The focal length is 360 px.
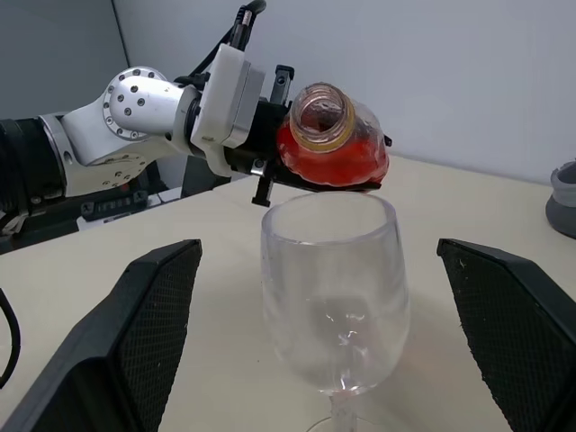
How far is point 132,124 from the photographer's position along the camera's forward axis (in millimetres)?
244

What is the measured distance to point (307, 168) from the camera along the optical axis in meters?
0.202

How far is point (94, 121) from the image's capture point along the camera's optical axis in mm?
250

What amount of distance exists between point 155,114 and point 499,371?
23.7 centimetres

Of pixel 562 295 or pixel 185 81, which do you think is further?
pixel 185 81

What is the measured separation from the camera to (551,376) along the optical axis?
0.061m

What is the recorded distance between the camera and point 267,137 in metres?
0.235

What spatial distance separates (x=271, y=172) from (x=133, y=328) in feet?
0.624

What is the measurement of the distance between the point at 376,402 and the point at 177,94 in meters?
0.258

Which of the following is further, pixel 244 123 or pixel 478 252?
pixel 244 123

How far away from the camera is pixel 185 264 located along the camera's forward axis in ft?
0.296

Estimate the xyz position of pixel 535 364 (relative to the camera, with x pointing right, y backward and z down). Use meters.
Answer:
(0.046, -0.064, 0.027)

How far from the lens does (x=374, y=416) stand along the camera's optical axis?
24.3 centimetres

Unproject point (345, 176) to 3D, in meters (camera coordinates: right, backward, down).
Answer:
(0.035, -0.202, -0.023)

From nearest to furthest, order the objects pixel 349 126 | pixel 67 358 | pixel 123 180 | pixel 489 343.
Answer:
pixel 67 358, pixel 489 343, pixel 349 126, pixel 123 180

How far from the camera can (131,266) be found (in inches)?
3.02

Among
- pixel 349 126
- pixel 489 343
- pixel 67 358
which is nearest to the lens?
pixel 67 358

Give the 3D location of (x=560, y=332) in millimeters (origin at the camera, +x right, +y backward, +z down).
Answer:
(47, -60, 20)

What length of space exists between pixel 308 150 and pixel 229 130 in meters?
0.056

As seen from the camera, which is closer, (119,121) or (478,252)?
(478,252)

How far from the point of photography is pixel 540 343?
0.205 feet

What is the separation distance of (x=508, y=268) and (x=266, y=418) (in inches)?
9.22

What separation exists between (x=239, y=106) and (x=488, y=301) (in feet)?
0.575
